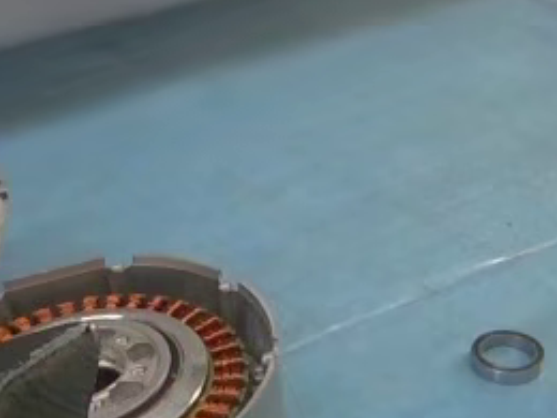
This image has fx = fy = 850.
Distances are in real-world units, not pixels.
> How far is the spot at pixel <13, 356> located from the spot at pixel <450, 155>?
30.4 cm
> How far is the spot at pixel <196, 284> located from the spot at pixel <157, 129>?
22.3 cm
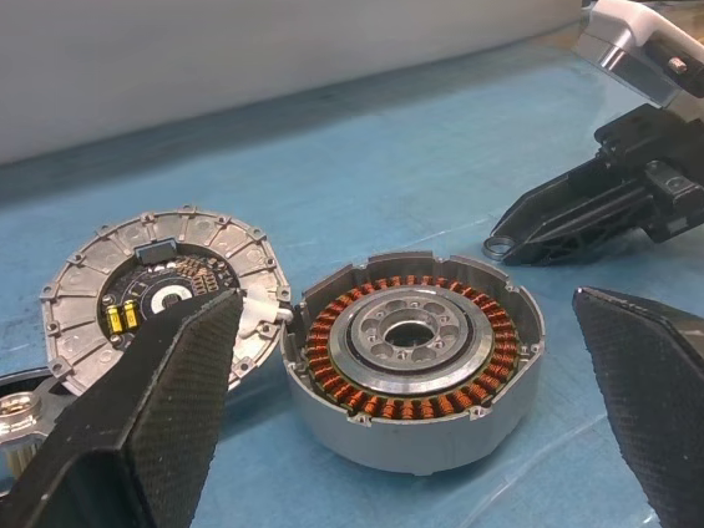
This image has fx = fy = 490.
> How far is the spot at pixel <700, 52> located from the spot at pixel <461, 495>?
19.1 cm
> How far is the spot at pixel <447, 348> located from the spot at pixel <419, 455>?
3.9 cm
